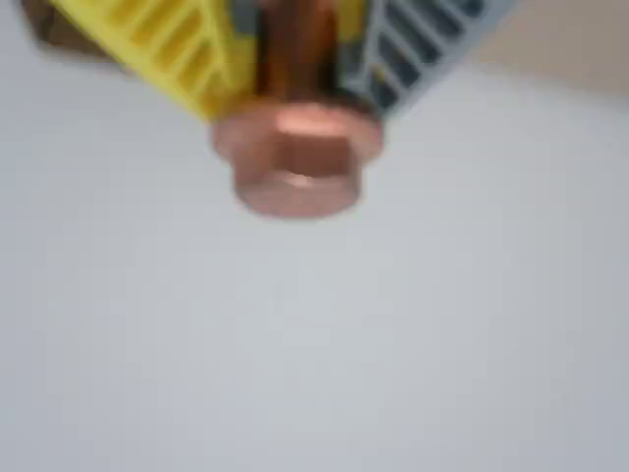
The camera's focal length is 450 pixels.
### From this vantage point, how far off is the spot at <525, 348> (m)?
0.432 meters

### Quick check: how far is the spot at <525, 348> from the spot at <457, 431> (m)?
0.104 meters

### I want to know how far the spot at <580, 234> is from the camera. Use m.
0.423 meters

